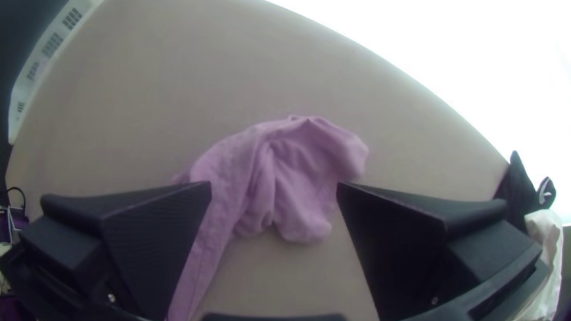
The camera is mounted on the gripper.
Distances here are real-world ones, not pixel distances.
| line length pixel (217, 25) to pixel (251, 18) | 0.051 meters. |
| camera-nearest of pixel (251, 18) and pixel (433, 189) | Pixel (433, 189). |
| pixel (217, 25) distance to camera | 0.271 meters. |
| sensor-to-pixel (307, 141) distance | 0.216 meters. |
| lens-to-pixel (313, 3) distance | 0.273 meters. |
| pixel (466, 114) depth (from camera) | 0.236 meters. |
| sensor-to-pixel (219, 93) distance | 0.252 meters. |
